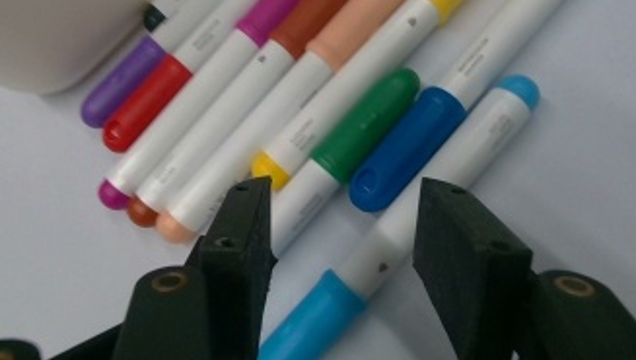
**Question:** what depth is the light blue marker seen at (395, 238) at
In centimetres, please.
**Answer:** 13.3

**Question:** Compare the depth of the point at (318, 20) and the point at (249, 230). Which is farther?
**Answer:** point at (318, 20)

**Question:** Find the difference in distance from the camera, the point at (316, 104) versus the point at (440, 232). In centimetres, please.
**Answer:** 6.3

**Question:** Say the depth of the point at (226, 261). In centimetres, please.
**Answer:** 7.2

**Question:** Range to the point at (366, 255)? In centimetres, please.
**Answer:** 13.2

